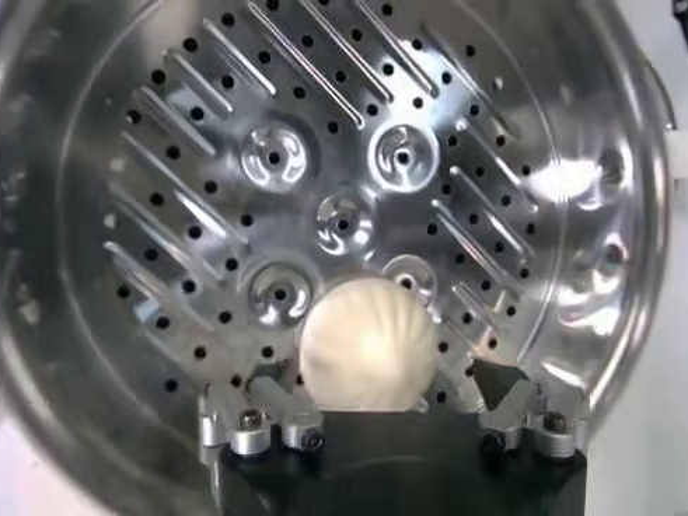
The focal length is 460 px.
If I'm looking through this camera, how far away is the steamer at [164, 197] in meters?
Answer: 0.241 m
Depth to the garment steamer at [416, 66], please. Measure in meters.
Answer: I don't see the garment steamer anywhere in the frame.
